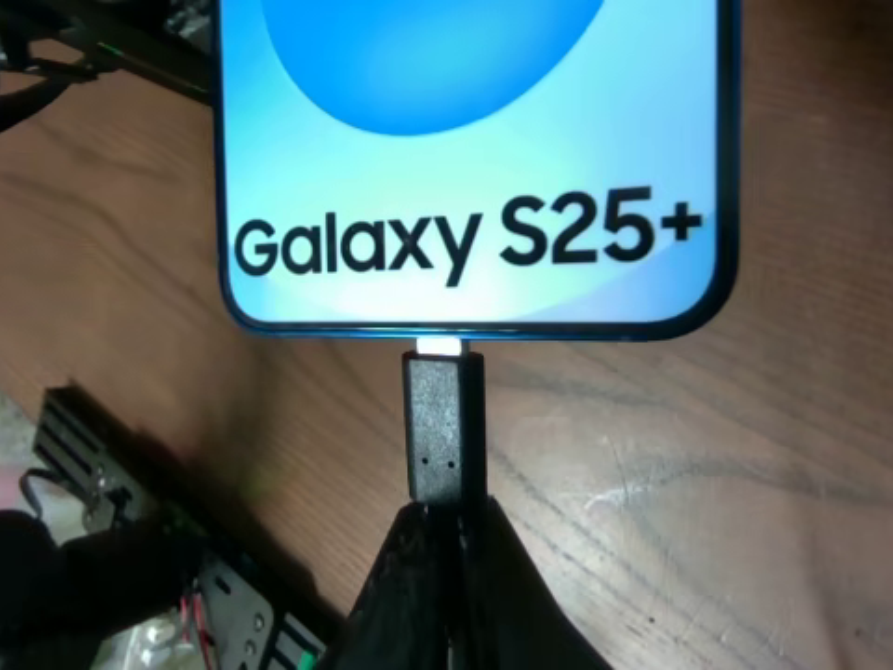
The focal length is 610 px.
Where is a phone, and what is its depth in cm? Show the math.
Pixel: (479, 146)
Edge pixels: (218, 169), (737, 169)
Size in the image = 737 - 218 = 519 px
Physical size: about 7.0 cm
Distance from the camera = focal length * physical size / size in the image = 610 * 7.0 / 519 = 8.2 cm
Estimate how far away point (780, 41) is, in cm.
23.8
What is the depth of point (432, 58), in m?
0.08
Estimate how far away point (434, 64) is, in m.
0.08
